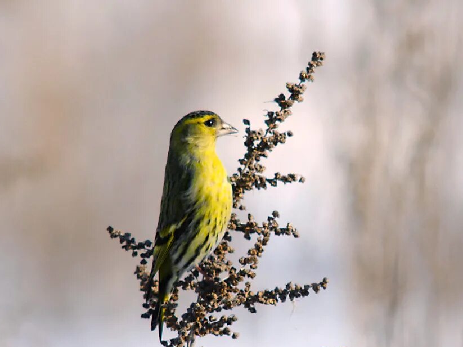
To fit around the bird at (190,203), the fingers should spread 3.7 centimeters.
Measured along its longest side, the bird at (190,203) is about 12.4 centimeters.
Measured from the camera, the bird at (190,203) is 64.0 centimeters away.
